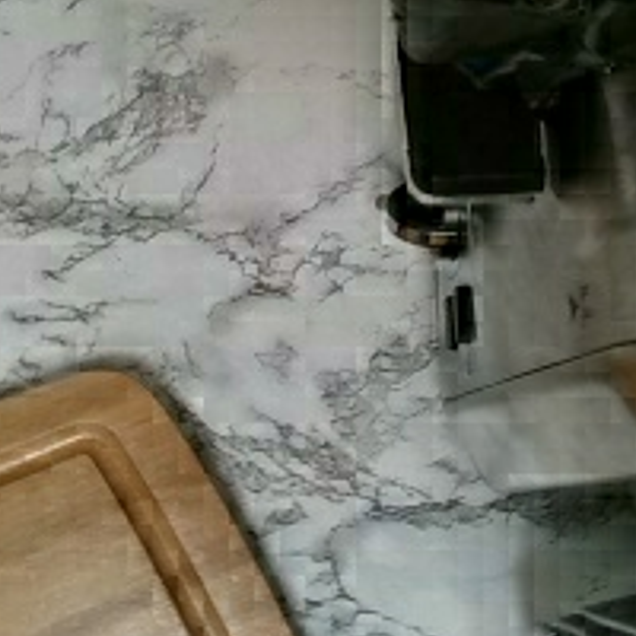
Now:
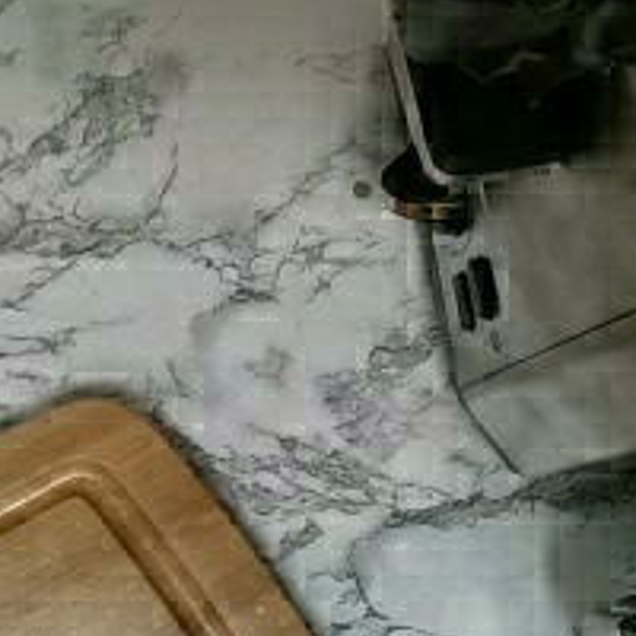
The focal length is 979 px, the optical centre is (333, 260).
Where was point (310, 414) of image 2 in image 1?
[308, 406]
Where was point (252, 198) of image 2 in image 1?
[280, 200]
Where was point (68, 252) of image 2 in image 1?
[107, 232]
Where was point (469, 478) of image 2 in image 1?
[449, 484]
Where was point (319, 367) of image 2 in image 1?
[322, 363]
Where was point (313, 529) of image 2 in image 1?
[298, 511]
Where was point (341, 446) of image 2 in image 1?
[334, 439]
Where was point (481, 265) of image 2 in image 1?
[464, 293]
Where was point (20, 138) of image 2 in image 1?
[77, 123]
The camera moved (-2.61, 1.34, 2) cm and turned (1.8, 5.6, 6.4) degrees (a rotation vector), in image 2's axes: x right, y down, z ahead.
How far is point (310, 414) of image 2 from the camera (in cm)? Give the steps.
In image 1: (308, 406)
Lens distortion: small
With the camera's turn undone = (308, 406) rotated by (-1.8, -5.6, -6.4) degrees = (230, 446)
Shift in x = 230 - 310 = -80 px
Pixels from centre = 230 - 333 = -103 px
Depth = (focal length × move right - pixels from centre × move ahead) / shift = (979 × (-2.61) - (-103) × 2) / (-80) = (-2555.19 - (-206)) / (-80) = -2349.19 / (-80) = 29.4 cm
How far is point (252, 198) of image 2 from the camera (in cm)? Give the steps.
In image 1: (280, 200)
Lens distortion: small
With the camera's turn undone = (280, 200) rotated by (-1.8, -5.6, -6.4) degrees = (179, 242)
Shift in x = 179 - 252 = -73 px
Pixels from centre = 179 - 333 = -154 px
Depth = (focal length × move right - pixels from centre × move ahead) / shift = (979 × (-2.61) - (-154) × 2) / (-73) = (-2555.19 - (-308)) / (-73) = -2247.19 / (-73) = 30.8 cm
